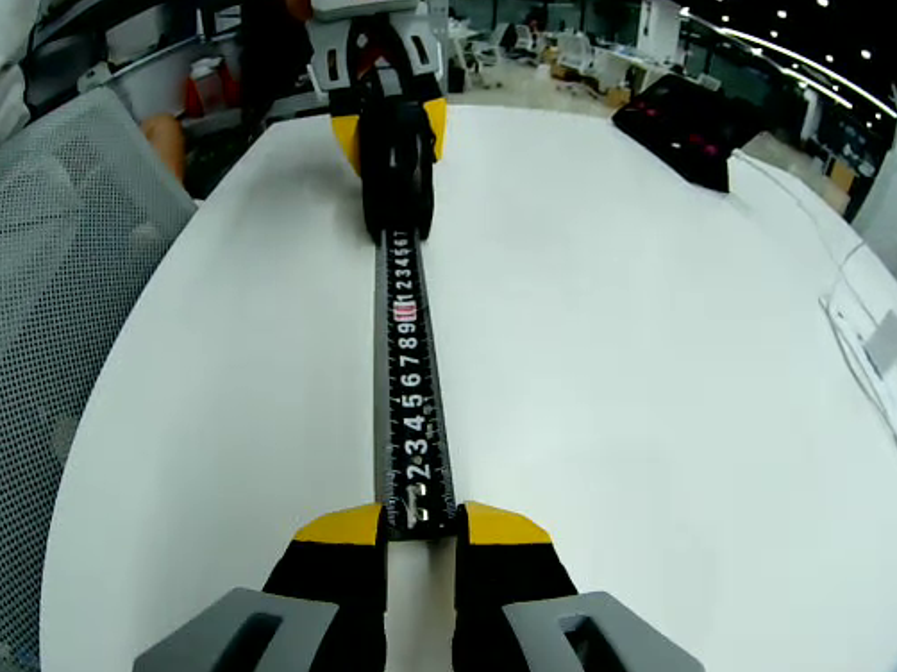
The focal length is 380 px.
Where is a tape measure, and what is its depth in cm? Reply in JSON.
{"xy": [415, 483], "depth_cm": 12.1}
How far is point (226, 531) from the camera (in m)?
0.112
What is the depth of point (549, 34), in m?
3.726
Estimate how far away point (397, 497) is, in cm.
11.8
